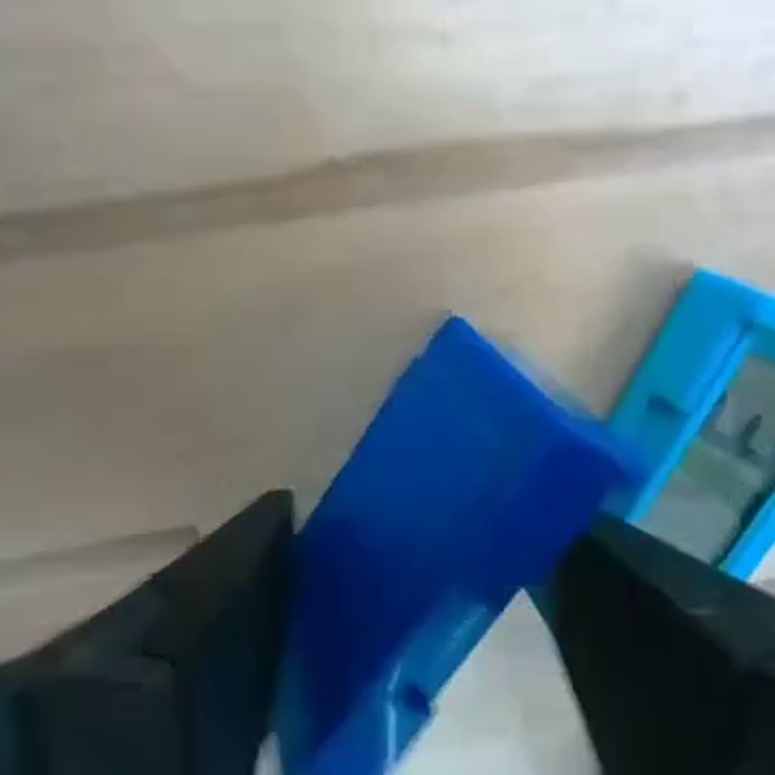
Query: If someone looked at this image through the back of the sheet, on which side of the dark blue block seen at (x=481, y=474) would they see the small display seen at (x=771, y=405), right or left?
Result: left
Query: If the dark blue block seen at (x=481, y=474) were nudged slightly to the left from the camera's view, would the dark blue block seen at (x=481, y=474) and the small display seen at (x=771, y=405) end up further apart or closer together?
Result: further apart
